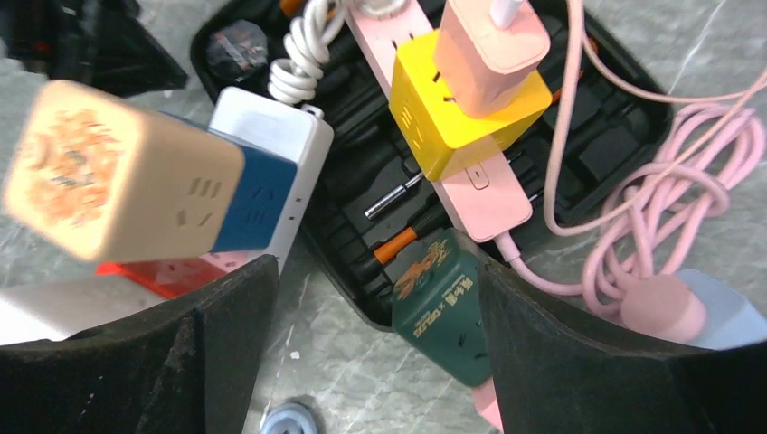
(1) For an observer way out past the pink plug at column 488, row 45 and the pink strip at column 479, row 194, facing the camera, which would be the background object, the pink strip at column 479, row 194 or the pink plug at column 488, row 45?
Solution: The pink plug
(2) Would a line sliding down from the top of the photo reach the pink plug at column 488, row 45 before the green cube at column 443, row 307?
Solution: Yes
(3) A person facing the same way as the camera: which side of the yellow cube at column 467, row 113 is the beige cube at column 118, row 185 on for them, left or right?
Solution: Left
(4) With y measured downward from the top of the image, whose center has the higher y number, the pink plug at column 488, row 45 or the pink strip at column 479, row 194?
Solution: The pink strip
(5) If the gripper is at the image centre, which way, left or right, must it move in the image to get away from the beige cube at column 118, row 185?
Solution: Right
